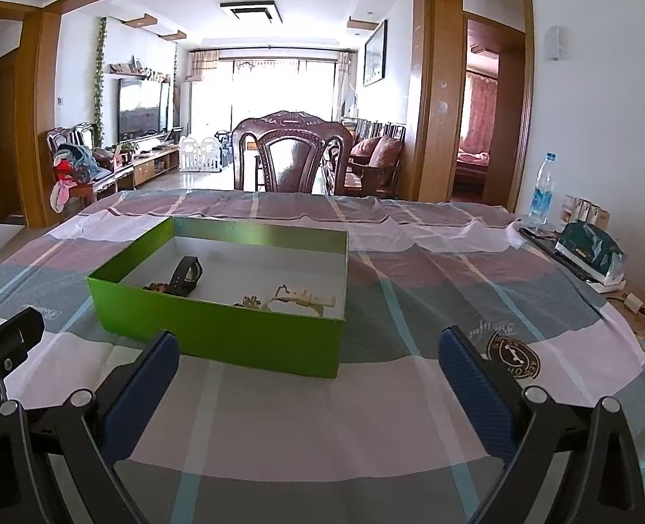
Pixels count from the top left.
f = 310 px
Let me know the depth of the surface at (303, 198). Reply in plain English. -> Depth: 821 millimetres.
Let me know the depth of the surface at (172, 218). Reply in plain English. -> Depth: 440 millimetres.
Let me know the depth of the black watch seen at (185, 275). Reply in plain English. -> Depth: 369 millimetres.
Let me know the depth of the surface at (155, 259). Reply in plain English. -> Depth: 405 millimetres.
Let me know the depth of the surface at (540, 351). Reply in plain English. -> Depth: 318 millimetres.
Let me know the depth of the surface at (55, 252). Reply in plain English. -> Depth: 435 millimetres.
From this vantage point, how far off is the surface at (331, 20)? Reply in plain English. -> It's roughly 3620 millimetres from the lens.
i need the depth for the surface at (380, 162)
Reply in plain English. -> Roughly 2633 millimetres.
